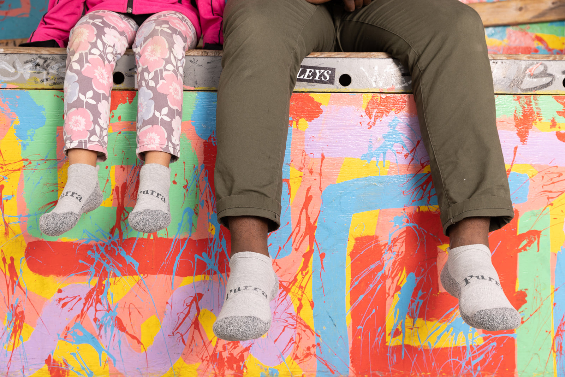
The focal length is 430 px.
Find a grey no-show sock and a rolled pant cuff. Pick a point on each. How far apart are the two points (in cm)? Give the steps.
Grey no-show sock: pixel (247, 298), depth ≈ 80.3 cm
Rolled pant cuff: pixel (480, 210), depth ≈ 86.5 cm
Offset across the image ≈ 48.9 cm
Depth offset = 86.5 - 80.3 = 6.2 cm
Total distance = √(offset across the image² + depth offset²) = √(48.9² + 6.2²) = 49.3 cm
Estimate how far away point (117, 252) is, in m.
1.04
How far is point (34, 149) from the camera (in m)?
1.04
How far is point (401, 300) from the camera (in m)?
1.06
